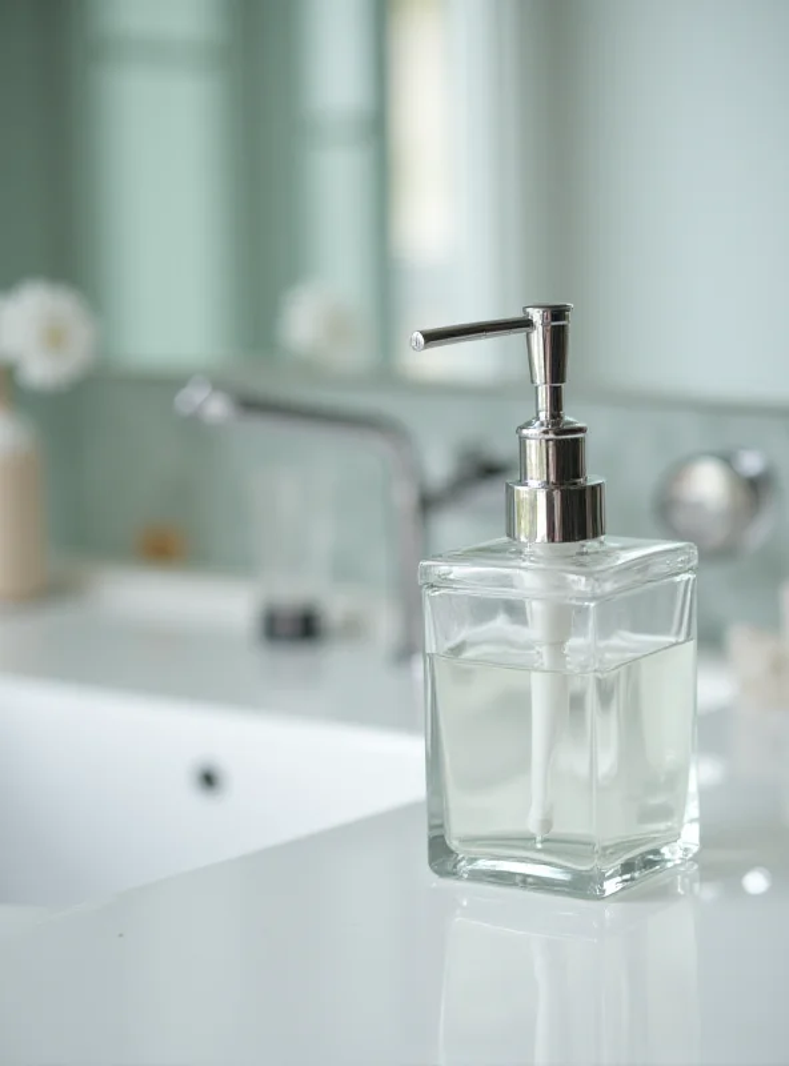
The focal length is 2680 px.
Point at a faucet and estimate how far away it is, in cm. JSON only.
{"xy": [375, 436], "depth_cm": 120.3}
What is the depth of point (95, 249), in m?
1.52
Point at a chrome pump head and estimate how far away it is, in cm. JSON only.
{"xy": [541, 437], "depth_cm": 80.5}
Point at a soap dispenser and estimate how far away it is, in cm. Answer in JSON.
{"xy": [556, 672], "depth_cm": 80.4}
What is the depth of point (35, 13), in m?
1.51
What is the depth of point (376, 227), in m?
1.35
